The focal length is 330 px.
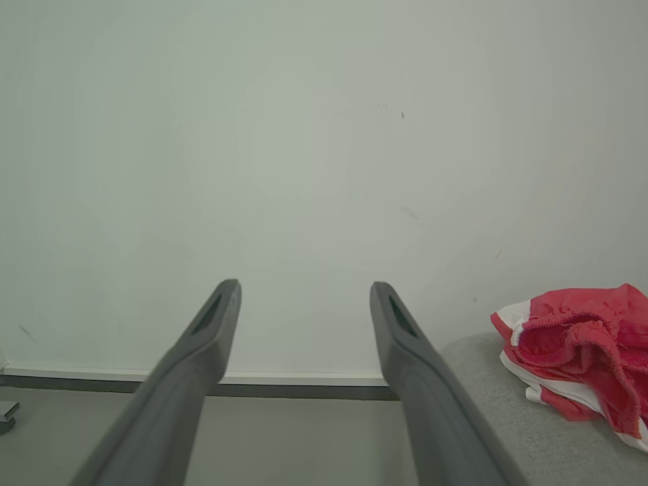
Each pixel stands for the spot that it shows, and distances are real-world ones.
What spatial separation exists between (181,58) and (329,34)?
0.237 m

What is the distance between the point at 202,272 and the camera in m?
0.658

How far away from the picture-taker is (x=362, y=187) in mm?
583

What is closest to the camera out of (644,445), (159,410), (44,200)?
(159,410)

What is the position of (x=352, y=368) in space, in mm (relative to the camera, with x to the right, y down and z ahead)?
(62, 277, 713)

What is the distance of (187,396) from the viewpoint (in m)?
0.069

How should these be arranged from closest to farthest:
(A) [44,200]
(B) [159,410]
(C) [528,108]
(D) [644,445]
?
(B) [159,410], (D) [644,445], (C) [528,108], (A) [44,200]

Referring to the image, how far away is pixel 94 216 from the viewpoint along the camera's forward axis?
2.075 ft

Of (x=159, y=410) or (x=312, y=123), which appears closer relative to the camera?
(x=159, y=410)

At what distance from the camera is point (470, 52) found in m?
0.509

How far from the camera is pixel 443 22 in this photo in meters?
0.498

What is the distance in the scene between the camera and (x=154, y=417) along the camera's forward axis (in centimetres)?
6.0

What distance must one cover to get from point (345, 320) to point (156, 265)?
0.402 m

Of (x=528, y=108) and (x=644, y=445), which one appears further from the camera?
(x=528, y=108)

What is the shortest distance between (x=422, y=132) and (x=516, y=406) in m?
0.413

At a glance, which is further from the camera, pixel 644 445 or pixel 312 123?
pixel 312 123

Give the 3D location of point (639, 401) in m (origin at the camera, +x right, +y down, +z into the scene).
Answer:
(0.223, 0.112, 0.224)

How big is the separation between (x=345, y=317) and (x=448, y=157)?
13.79 inches

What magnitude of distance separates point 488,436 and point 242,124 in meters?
0.579

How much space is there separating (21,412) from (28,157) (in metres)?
0.608

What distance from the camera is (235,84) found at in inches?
21.38

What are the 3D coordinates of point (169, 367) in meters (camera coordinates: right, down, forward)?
(-0.035, 0.028, 0.071)

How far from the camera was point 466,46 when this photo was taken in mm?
506
